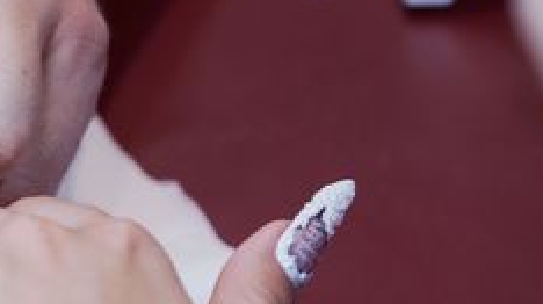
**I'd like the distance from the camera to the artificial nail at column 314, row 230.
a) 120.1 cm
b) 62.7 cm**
b

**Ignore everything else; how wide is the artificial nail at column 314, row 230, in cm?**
1.0 cm

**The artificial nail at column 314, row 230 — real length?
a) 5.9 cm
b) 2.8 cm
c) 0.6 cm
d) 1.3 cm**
b

